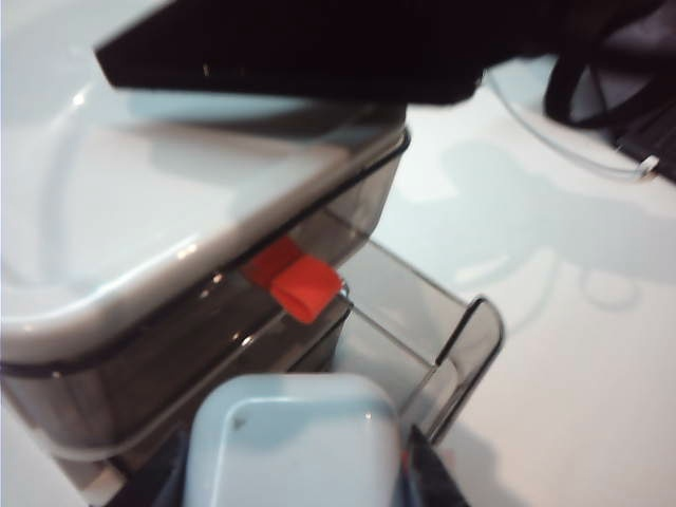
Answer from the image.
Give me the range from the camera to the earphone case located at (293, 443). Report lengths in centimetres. 8.8 cm
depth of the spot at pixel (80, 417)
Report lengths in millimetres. 99 mm
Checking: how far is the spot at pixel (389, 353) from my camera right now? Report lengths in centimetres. 27.0 cm
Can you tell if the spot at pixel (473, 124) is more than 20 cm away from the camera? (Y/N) Y
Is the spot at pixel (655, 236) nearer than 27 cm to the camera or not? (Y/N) N
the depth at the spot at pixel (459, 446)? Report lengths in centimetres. 24.0 cm
